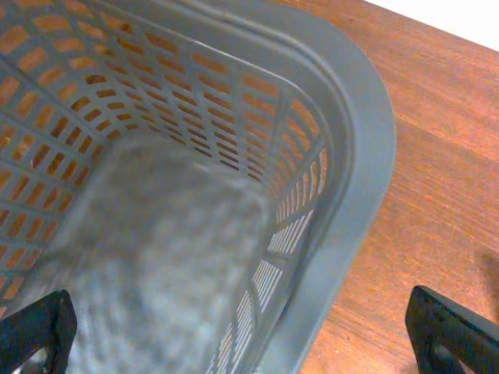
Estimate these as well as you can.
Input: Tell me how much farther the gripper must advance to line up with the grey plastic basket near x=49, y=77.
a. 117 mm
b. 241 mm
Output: b
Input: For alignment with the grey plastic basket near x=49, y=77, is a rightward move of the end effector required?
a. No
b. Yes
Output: a
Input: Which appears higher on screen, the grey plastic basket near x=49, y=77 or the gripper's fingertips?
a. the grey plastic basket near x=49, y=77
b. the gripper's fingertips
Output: a
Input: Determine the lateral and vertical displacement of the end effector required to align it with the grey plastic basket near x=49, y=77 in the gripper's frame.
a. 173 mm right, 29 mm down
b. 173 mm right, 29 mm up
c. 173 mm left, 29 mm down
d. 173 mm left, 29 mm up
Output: d
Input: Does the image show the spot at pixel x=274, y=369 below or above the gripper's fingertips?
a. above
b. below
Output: b
